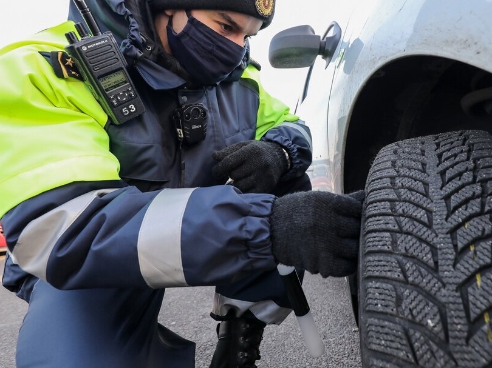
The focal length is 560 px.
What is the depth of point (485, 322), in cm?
48.0
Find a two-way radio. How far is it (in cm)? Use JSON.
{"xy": [101, 62], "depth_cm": 80.7}
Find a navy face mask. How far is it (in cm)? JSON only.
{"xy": [204, 52], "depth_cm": 98.6}
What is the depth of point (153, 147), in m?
0.896
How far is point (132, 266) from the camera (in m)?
0.649
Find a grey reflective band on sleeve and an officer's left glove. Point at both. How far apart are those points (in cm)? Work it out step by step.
Grey reflective band on sleeve: pixel (48, 233), depth ≈ 67.0 cm
Officer's left glove: pixel (251, 165), depth ≈ 91.5 cm
Gap in the image plane ≈ 24.1 cm
Depth gap = 91.5 - 67.0 = 24.5 cm
Straight-line distance = √(gap in the image plane² + depth gap²) = √(24.1² + 24.5²) = 34.4 cm
